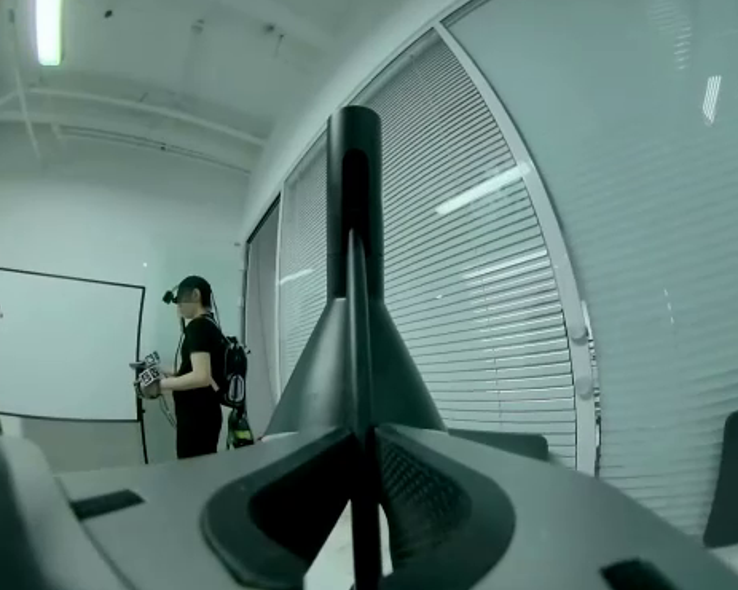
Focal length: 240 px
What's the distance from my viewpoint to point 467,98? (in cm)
I'd say 55.6 centimeters.
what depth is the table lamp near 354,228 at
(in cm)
The table lamp near 354,228 sits about 14.3 centimeters away.
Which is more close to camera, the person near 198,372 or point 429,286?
Point 429,286 is closest.
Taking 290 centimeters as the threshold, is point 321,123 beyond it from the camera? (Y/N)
N.
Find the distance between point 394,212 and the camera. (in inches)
It's about 28.3 inches away.
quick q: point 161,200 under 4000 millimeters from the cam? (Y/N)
Y.
